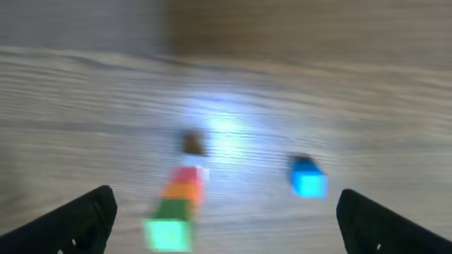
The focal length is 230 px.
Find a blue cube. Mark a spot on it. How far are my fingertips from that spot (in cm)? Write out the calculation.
Where the fingertips would meet: at (225, 200), depth ≈ 9.9 cm
Blue cube: at (309, 178), depth ≈ 22.8 cm
Ahead = object depth - fingertip depth = 22.8 - 9.9 = 12.9 cm
Right of the fingertips ≈ 8.3 cm
Down from the fingertips ≈ 1.8 cm
Distance = √(ahead² + right² + down²) = √(12.9² + 8.3² + 1.8²) = 15.4 cm
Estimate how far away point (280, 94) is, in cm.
23.0
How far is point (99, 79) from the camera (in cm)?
23.4
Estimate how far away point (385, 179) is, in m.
0.25
